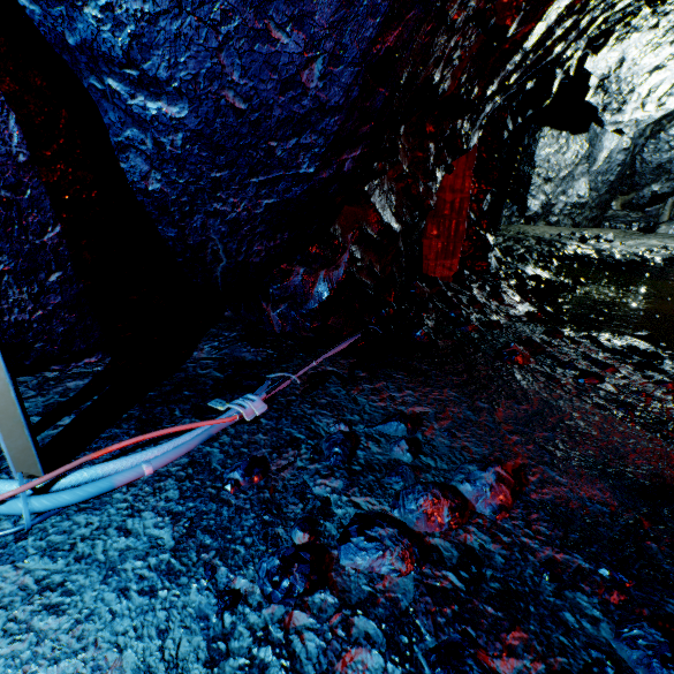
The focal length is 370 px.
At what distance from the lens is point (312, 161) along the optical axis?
2194 mm

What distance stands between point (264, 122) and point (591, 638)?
2591 mm

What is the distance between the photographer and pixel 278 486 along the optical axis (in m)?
1.89

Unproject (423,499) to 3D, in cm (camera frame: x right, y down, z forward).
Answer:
(39, 74, 168)

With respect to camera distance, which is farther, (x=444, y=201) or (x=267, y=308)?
(x=444, y=201)

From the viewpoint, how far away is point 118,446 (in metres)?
1.95

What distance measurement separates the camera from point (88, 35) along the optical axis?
1.48m

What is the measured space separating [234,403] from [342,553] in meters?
1.26

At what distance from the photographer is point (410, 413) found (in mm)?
2568

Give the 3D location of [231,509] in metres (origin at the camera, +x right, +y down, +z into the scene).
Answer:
(-0.50, 0.82, 1.72)

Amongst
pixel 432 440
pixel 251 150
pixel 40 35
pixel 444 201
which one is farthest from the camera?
pixel 444 201

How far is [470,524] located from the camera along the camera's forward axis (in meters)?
1.72

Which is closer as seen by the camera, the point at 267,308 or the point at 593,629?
the point at 593,629

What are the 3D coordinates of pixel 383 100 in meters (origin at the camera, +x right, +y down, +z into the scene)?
(0.24, -1.24, 1.97)

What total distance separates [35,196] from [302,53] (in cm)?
165

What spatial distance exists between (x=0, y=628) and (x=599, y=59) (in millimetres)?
9456

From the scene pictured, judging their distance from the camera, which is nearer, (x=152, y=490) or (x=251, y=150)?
(x=152, y=490)

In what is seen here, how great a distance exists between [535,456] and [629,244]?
37.2ft

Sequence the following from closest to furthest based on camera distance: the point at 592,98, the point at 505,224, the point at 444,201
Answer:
the point at 444,201 → the point at 592,98 → the point at 505,224

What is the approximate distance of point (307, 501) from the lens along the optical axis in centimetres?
180

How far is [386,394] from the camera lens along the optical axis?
9.14ft

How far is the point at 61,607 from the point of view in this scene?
4.24 feet

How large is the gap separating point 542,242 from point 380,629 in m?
10.4
